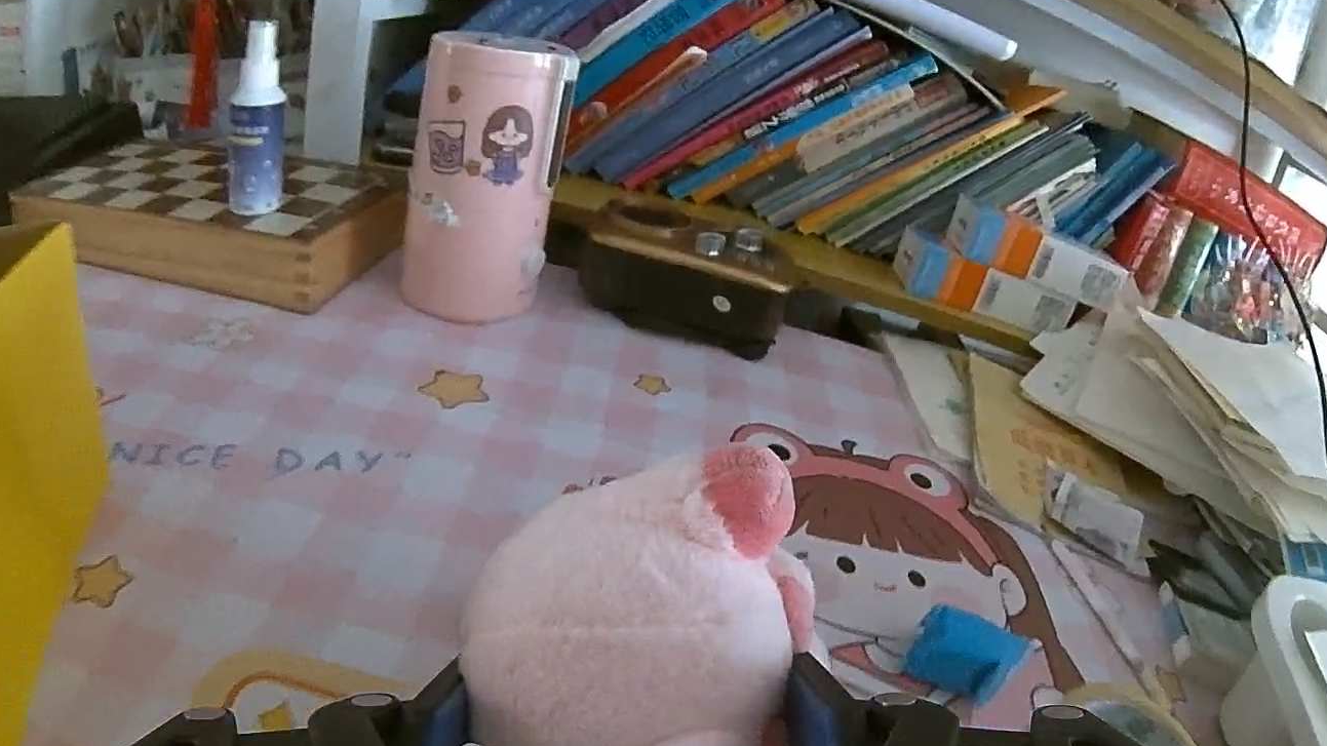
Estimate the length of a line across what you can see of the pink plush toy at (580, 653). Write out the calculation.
True size: about 5.7 cm
Edge pixels: (459, 648), (791, 662)
Apparent size = sqrt((791 - 459)^2 + (662 - 648)^2) = 332 px
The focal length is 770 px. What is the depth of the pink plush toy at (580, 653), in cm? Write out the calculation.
Distance from the camera = focal length * true size / apparent size = 770 * 5.7 / 332 = 13.2 cm
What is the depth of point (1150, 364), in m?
0.44
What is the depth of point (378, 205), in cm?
44.8
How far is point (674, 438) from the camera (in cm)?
38.4
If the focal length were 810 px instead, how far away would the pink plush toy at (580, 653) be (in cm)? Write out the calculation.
Distance from the camera = focal length * true size / apparent size = 810 * 5.7 / 332 = 13.9 cm
